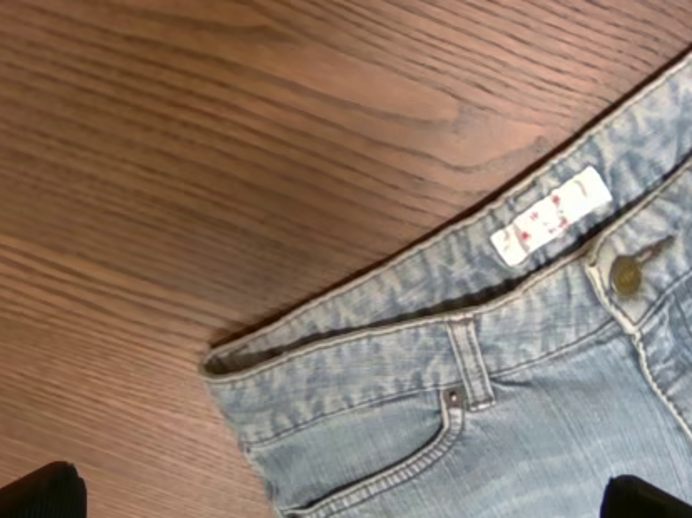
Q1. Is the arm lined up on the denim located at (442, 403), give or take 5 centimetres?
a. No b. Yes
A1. a

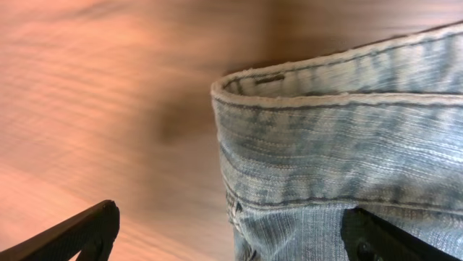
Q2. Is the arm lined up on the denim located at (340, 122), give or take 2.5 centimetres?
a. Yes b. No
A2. b

